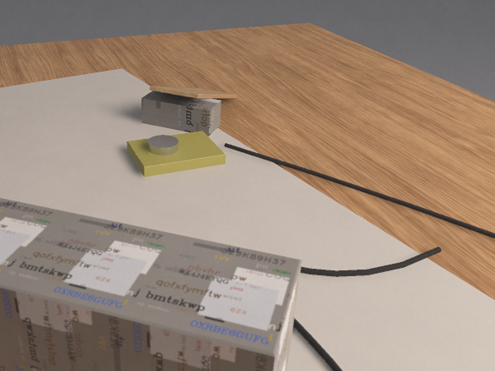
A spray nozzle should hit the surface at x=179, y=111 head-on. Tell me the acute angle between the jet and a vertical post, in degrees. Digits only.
90
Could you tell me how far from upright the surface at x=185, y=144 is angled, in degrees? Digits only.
90
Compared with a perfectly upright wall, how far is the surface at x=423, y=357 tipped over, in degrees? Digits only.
90
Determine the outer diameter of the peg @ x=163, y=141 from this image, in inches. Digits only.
1.2
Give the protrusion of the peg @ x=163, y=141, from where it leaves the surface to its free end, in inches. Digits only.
0.3
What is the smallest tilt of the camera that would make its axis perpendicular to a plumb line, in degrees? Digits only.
29
